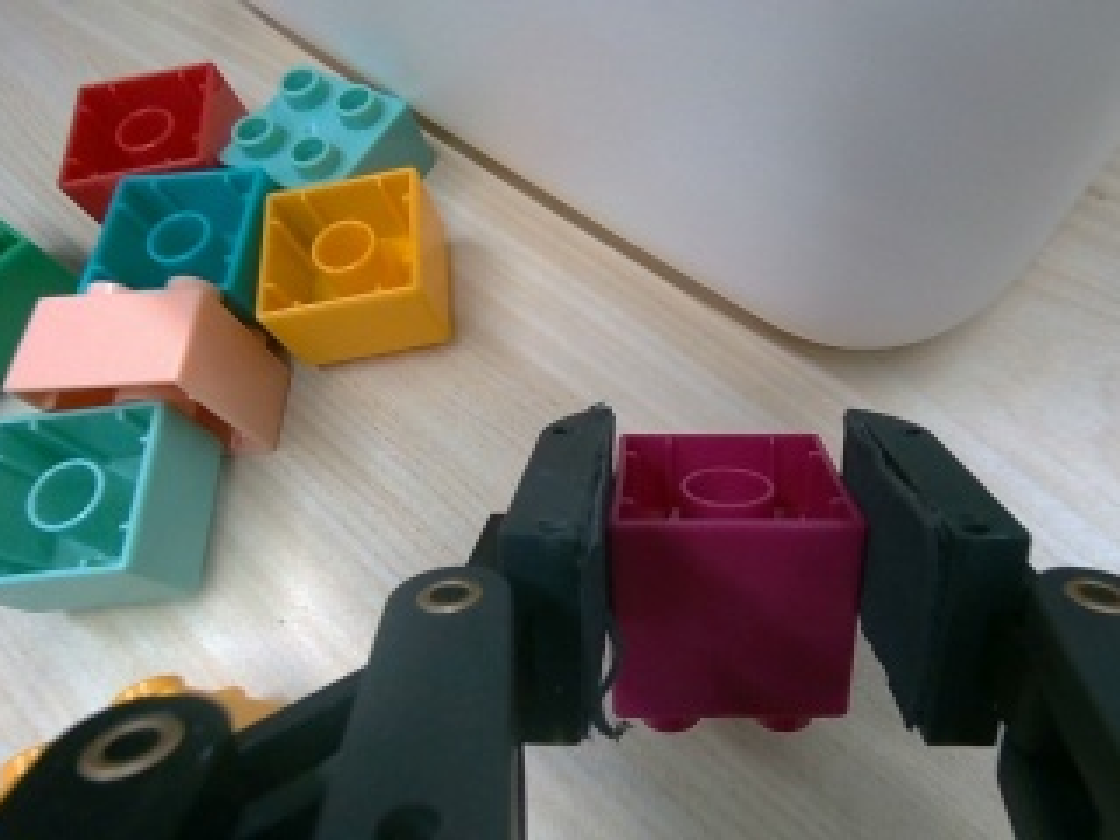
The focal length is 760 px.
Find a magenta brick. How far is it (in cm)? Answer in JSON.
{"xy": [729, 596], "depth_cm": 9.1}
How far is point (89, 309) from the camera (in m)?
0.135
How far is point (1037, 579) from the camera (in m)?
0.071
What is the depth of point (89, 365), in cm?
13.0
